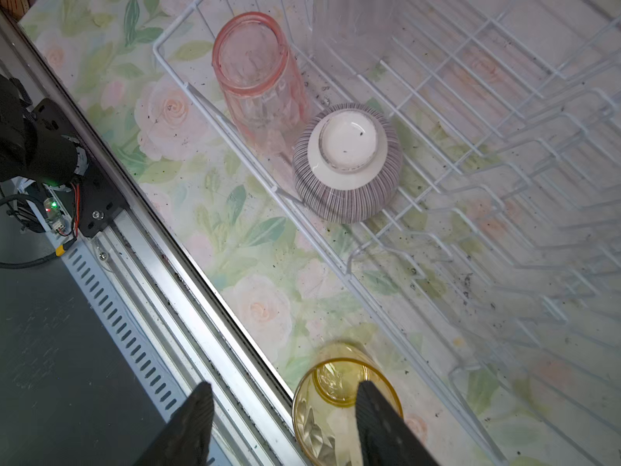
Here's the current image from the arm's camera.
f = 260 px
Is it the case that the spot at (477,398) is closer to the camera than the spot at (505,49)? Format: JSON
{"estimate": true}

Kindly provide the distance between the spot at (477,398) and the spot at (222,430). Answer in inches. Format: JSON
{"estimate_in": 10.9}

Looking at this photo, what's the depth of the spot at (538,227) (inches)? Format: JSON
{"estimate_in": 11.4}

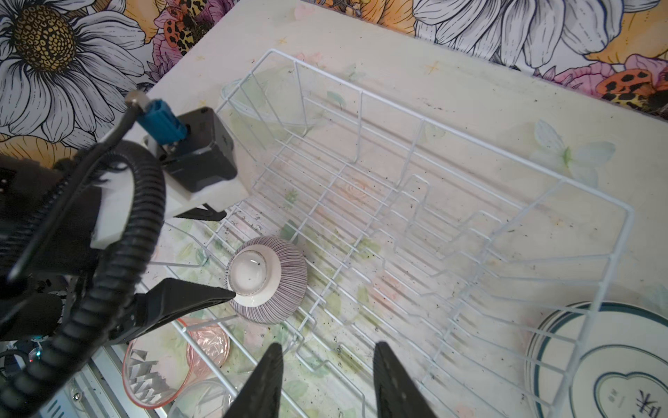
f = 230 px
Is it the case that the spot at (387,348) is closer to the camera than the spot at (331,334)? Format: JSON
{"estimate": true}

Kindly provide the distance between the spot at (422,333) and the spot at (352,43). Answer in inches. Format: JSON
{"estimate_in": 20.5}

Looking at this photo, what's the depth of the spot at (422,333) (inches)? Format: JSON
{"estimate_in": 11.7}

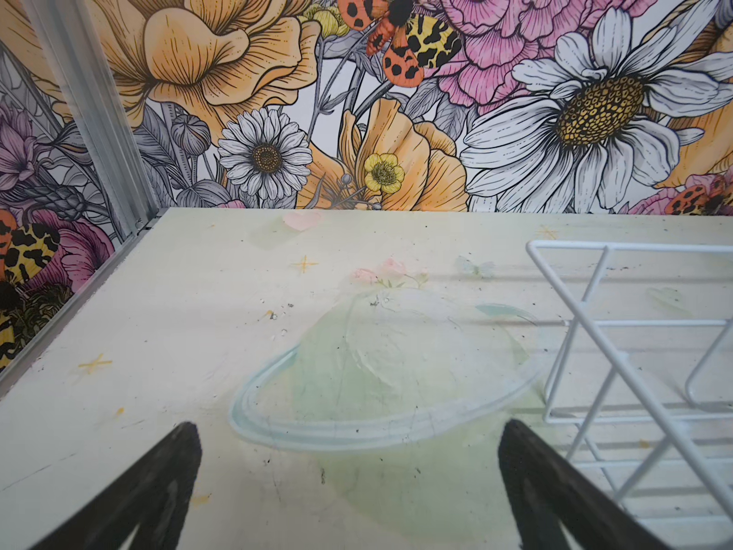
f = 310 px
Is it the case that the spot at (699,275) is closer to the camera than the spot at (284,434)? Format: JSON
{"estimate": false}

Kindly provide the distance between the spot at (434,136) and the spot at (284,434). Answer in inches. Format: JSON
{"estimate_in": 15.0}

Looking at this photo, what's the depth of the spot at (388,393) (inches)? Format: JSON
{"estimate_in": 9.2}

